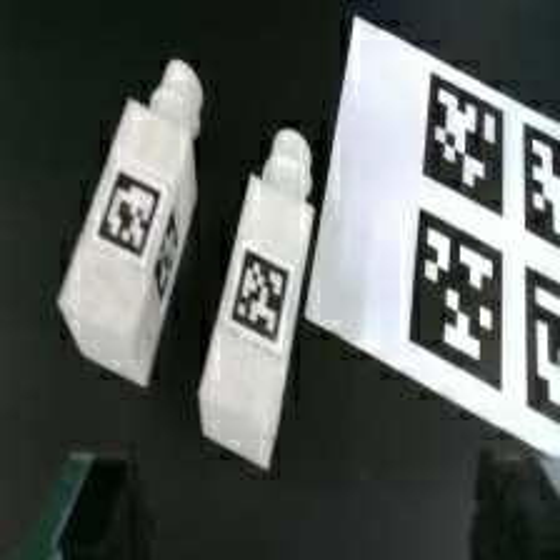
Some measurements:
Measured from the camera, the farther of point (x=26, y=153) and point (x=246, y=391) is point (x=26, y=153).
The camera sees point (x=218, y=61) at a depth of 23.7 centimeters.
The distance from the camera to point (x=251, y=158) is 22.1 centimeters.
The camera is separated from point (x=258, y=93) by 23.4 centimeters.
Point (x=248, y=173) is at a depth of 21.7 centimeters.
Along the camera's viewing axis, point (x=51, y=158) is 20.6 centimeters out.
